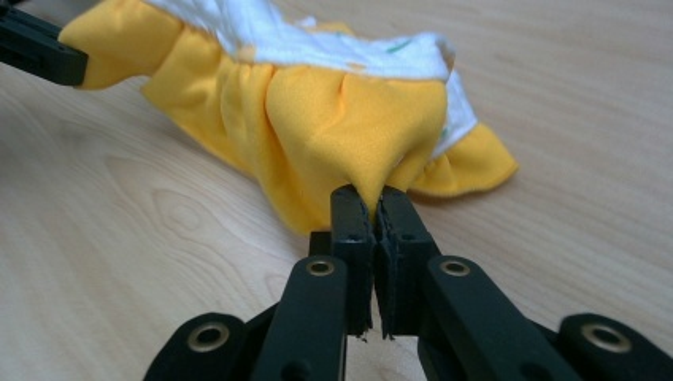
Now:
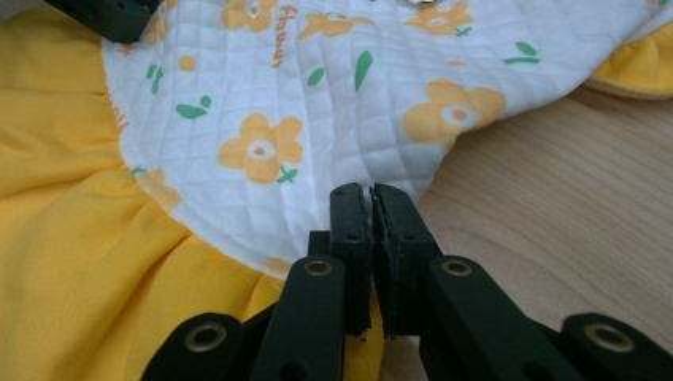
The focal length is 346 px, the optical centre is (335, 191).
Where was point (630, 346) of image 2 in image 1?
on the gripper
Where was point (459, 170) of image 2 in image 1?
hidden
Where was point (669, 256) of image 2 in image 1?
hidden
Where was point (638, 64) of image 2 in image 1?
[438, 172]
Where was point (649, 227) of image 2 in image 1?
hidden
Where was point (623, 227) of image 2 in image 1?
hidden
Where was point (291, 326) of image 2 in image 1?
on the gripper
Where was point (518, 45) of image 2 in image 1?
hidden
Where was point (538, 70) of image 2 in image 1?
hidden
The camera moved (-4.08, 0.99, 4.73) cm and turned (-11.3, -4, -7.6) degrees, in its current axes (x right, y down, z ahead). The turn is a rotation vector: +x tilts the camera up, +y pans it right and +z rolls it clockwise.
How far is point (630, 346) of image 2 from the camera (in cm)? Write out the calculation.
In image 1: it moves with the camera, so can't triangulate
Depth ≈ 5.2 cm
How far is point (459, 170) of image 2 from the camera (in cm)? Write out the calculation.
In image 1: hidden, so can't triangulate
Depth ≈ 12.5 cm
